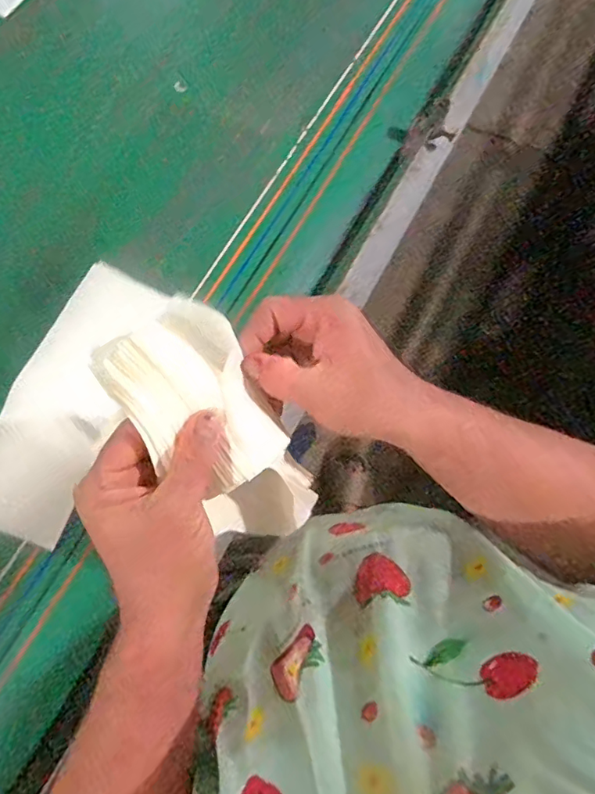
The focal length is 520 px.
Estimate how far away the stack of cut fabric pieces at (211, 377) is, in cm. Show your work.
Endpoints: (148, 321), (287, 535)
Actual span ≈ 16.4 cm
Span in pixels = √((287 - 148)² + (535 - 321)²) = 255 px
Distance = focal length × actual span / span in pixels = 520 × 16.4 / 255 = 33.4 cm
